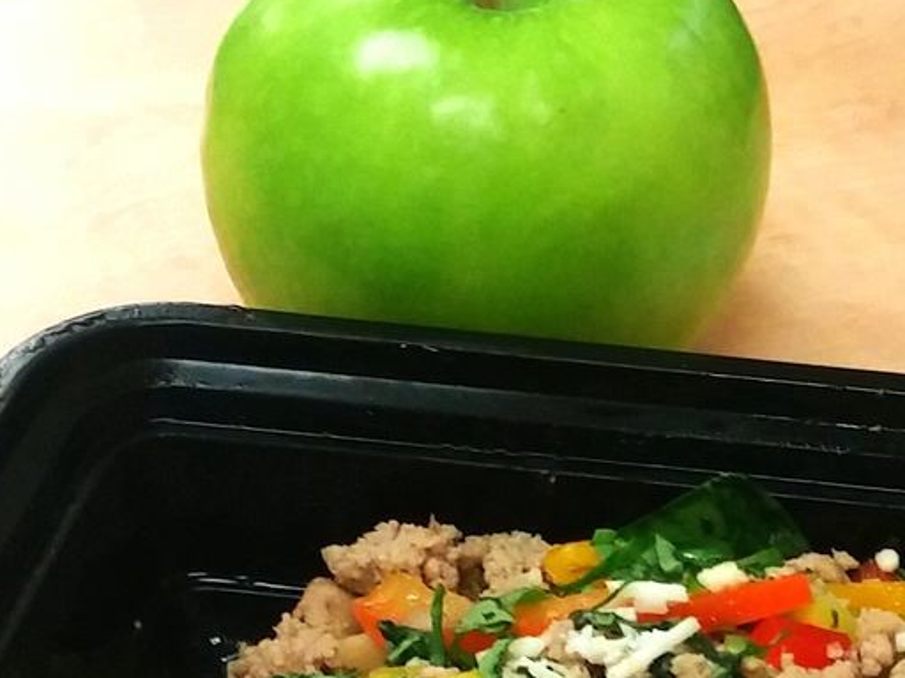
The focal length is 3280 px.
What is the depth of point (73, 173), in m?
0.508
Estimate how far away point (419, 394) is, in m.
0.428
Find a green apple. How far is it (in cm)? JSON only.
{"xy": [492, 122], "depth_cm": 43.0}
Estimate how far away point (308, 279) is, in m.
0.447
